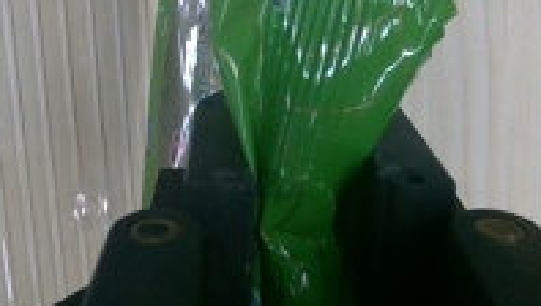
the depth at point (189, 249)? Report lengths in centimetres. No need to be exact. Its depth is about 7 cm.
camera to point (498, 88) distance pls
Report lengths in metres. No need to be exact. 0.27 m, roughly.
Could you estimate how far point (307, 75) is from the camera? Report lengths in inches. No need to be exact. 3 in, roughly.
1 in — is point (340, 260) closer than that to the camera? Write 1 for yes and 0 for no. 0
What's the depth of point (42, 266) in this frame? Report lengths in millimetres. Maybe 246 mm.
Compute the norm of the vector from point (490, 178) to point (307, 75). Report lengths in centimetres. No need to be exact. Estimated: 23 cm.
